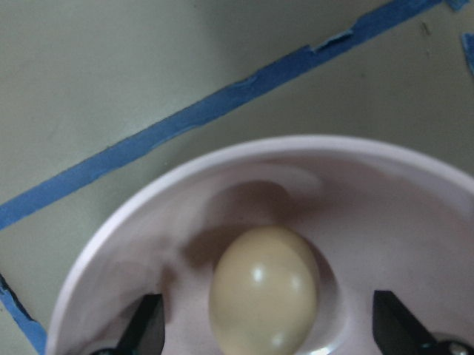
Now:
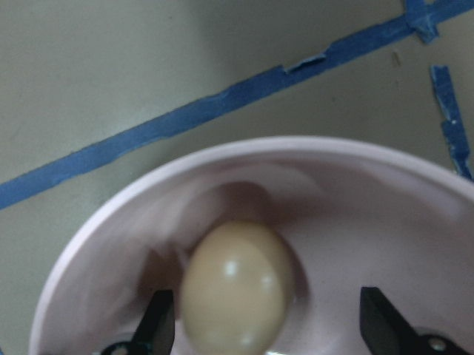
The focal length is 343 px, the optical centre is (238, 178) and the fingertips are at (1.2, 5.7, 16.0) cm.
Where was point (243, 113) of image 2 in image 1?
[272, 96]
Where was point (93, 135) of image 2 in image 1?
[127, 129]
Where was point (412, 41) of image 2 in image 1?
[441, 10]
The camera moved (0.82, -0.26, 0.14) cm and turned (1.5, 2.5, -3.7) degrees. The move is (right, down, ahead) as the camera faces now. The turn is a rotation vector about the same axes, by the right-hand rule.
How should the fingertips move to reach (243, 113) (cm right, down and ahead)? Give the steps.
Same point in image 1: (272, 96)
Lens distortion: small
With the camera's turn undone = (272, 96) rotated by (-1.5, -2.5, 3.7) degrees = (262, 108)
Parallax in x = 262 − 243 = 19 px
Pixels from centre = 262 − 238 = 24 px
Depth = (focal length × move right − pixels from centre × move ahead) / parallax = (343 × 0.82 − 24 × 0.14) / 19 = (281.26 − 3.36) / 19 = 277.9 / 19 = 14.6 cm
Right of the camera = (x − centre x) × depth / focal length = (243 − 238) × 14.6 / 343 = 0.2 cm
Down from the camera = (y − centre y) × depth / focal length = (113 − 178) × 14.6 / 343 = -2.8 cm
From the fingertips = (right, down, depth) − fingertips = (0.2, -2.8, 14.6) − (1.2, 5.7, 16.0) = (-1.0, -8.5, -1.4) cm
Between the fingers? no
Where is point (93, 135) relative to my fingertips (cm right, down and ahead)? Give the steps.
Same point in image 1: (127, 129)
Lens distortion: small
With the camera's turn undone = (127, 129) rotated by (-1.5, -2.5, 3.7) degrees = (114, 130)
Parallax in x = 114 − 93 = 21 px
Pixels from centre = 114 − 238 = -124 px
Depth = (focal length × move right − pixels from centre × move ahead) / parallax = (343 × 0.82 − (-124) × 0.14) / 21 = (281.26 − (-17.36)) / 21 = 298.62 / 21 = 14.2 cm
Right of the camera = (x − centre x) × depth / focal length = (93 − 238) × 14.2 / 343 = -6.0 cm
Down from the camera = (y − centre y) × depth / focal length = (135 − 178) × 14.2 / 343 = -1.8 cm
From the fingertips = (right, down, depth) − fingertips = (-6.0, -1.8, 14.2) − (1.2, 5.7, 16.0) = (-7.2, -7.5, -1.8) cm
Between the fingers? no
